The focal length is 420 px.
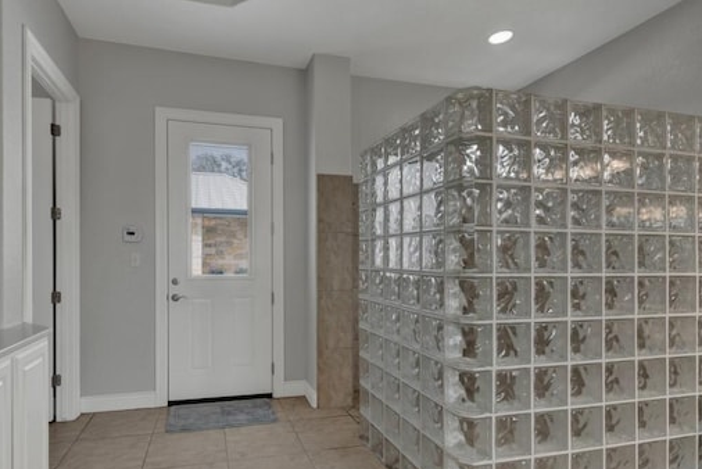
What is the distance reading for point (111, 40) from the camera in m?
3.00

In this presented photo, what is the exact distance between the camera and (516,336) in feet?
5.78

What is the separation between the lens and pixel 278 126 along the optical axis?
3418 millimetres

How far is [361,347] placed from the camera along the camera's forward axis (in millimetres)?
2673

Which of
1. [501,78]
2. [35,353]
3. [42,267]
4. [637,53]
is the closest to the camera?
[35,353]

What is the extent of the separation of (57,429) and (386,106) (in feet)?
11.7

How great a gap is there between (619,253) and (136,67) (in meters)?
3.29

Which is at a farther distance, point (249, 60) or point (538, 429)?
point (249, 60)

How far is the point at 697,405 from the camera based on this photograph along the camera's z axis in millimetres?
2073

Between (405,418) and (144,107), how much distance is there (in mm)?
2803

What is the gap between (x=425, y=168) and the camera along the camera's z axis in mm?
1990

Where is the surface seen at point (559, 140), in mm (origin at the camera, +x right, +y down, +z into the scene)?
(863, -388, 1856)

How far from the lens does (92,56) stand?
2.96 metres

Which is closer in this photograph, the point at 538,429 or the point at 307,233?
the point at 538,429

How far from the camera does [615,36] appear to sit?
10.8 feet

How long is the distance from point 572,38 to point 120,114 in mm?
3385

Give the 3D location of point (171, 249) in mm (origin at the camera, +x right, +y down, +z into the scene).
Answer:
(-1384, 113, 3093)

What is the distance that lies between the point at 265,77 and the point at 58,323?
7.94 feet

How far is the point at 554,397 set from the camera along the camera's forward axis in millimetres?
1817

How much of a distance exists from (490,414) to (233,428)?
1.81m

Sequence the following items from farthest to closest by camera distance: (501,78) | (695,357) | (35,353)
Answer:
(501,78), (695,357), (35,353)

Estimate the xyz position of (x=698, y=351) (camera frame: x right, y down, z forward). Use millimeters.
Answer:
(1613, 554, 2089)

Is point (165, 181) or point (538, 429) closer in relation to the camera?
point (538, 429)
